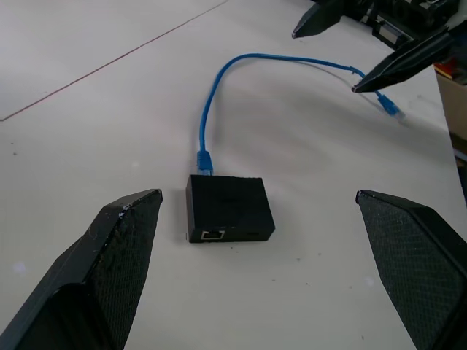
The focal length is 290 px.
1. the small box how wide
about 0.055 meters
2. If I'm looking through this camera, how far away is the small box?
about 0.188 meters
